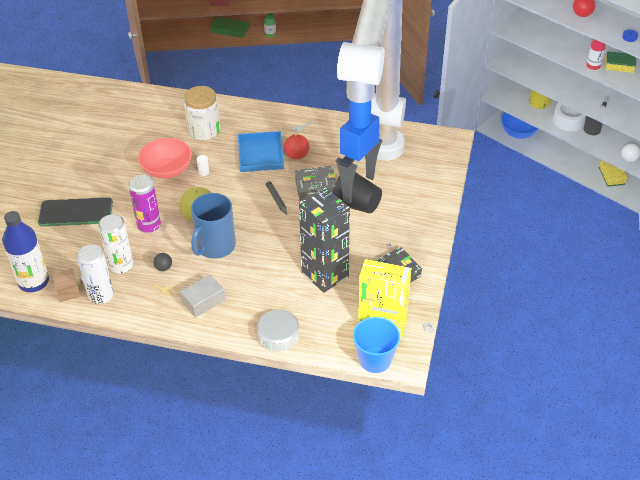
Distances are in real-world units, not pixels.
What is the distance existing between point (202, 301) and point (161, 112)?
0.654 m

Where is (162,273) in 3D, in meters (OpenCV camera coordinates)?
(-0.335, 0.071, 2.150)

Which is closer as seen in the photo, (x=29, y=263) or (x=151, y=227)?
(x=29, y=263)

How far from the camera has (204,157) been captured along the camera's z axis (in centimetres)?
233.2

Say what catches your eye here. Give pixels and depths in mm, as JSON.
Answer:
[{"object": "box", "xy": [384, 292], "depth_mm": 1940}, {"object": "block", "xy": [202, 296], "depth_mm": 2057}]

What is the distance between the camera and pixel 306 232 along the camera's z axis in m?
2.031

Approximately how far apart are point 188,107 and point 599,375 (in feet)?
4.512

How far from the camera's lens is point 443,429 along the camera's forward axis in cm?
272.5

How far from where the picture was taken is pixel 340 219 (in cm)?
198.5

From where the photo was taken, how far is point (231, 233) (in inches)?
84.79

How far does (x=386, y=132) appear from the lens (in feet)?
7.664

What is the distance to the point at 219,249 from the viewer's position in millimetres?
2158

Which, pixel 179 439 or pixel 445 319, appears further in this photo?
pixel 445 319

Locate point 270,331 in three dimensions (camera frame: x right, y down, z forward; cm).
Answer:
(-9.8, 18.1, 199.9)

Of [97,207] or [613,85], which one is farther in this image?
[613,85]

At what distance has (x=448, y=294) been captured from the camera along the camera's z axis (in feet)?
9.982

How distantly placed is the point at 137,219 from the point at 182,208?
3.95 inches

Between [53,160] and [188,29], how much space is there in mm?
1680
